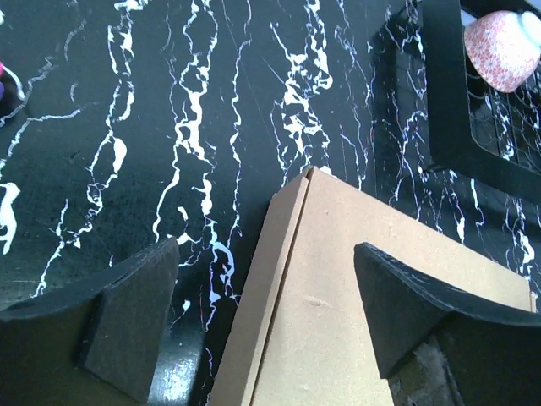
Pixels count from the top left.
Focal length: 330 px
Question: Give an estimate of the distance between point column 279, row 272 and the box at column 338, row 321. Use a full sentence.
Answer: Point column 279, row 272 and the box at column 338, row 321 are 5.0 cm apart.

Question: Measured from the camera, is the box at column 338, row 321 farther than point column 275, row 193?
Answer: no

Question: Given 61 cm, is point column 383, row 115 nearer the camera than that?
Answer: yes

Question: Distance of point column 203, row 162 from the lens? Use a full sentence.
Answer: From the viewpoint of this photo, point column 203, row 162 is 27.0 cm away.

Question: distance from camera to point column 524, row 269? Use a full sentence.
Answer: Point column 524, row 269 appears at a camera distance of 41.4 cm.

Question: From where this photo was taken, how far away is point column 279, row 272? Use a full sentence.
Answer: The depth of point column 279, row 272 is 20.4 cm.

